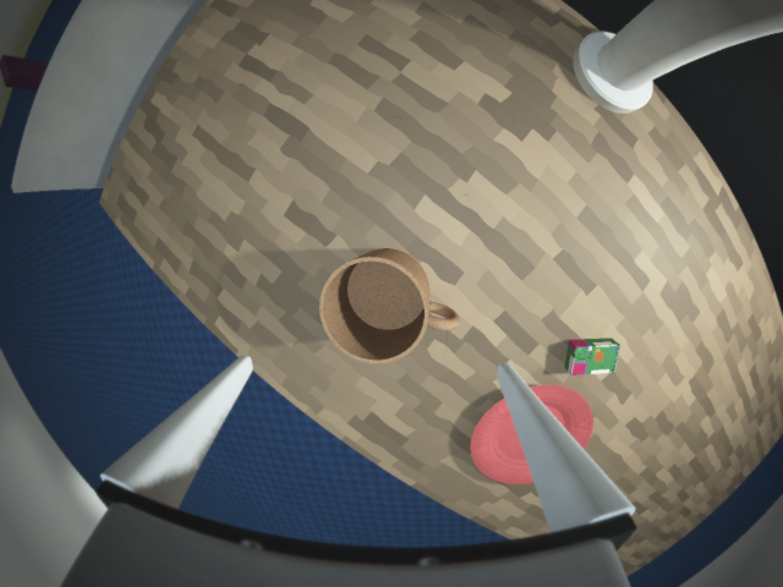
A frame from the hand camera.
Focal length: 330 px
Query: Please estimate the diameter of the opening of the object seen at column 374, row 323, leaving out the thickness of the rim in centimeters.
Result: 7.9 cm.
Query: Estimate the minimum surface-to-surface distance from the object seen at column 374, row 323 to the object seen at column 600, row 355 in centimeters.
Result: 12.6 cm.
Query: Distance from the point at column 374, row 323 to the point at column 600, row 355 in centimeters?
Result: 23.4 cm.
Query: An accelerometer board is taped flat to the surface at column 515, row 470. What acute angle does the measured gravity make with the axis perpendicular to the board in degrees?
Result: 22°.
